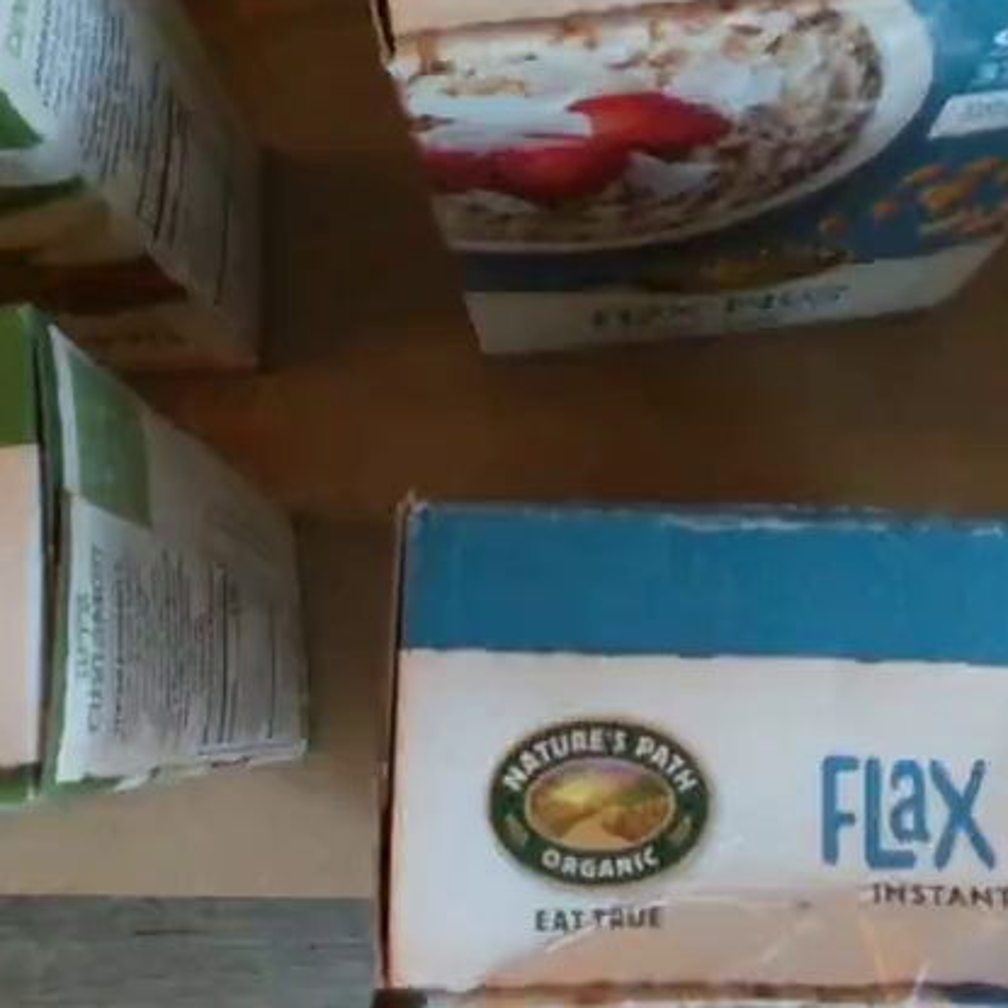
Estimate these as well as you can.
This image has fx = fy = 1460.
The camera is 39.1 cm above the shelf.
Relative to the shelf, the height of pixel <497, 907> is 19.8 cm.
